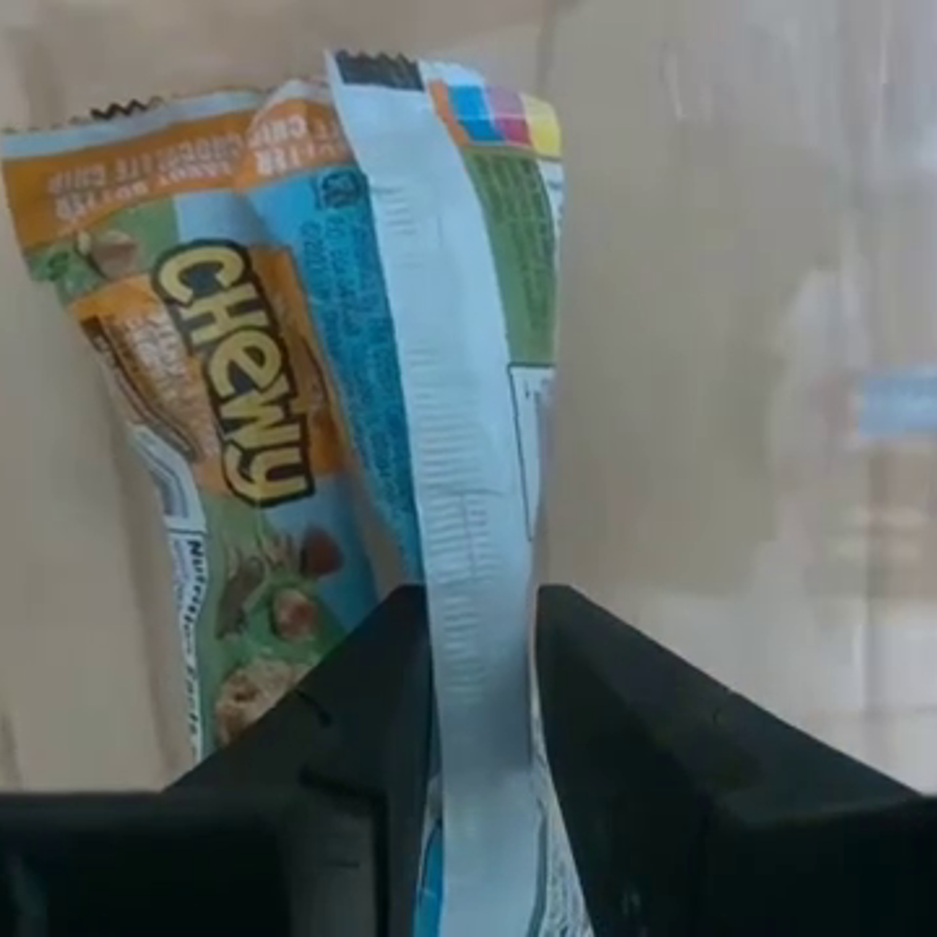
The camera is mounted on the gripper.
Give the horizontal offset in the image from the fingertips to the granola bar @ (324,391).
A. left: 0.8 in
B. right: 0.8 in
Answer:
A
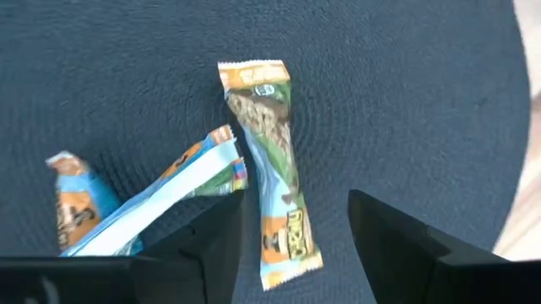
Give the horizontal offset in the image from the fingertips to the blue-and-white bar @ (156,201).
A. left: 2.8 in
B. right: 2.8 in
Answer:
A
